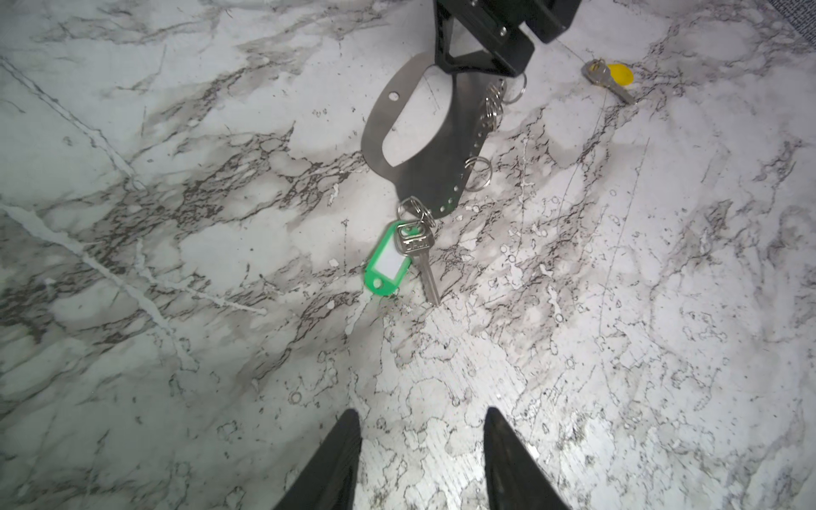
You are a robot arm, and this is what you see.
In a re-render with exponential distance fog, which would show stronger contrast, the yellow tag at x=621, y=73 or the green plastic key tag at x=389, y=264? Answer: the green plastic key tag
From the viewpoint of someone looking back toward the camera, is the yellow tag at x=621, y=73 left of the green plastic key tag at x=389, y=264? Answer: yes
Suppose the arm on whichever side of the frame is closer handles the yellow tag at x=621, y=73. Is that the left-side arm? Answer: no
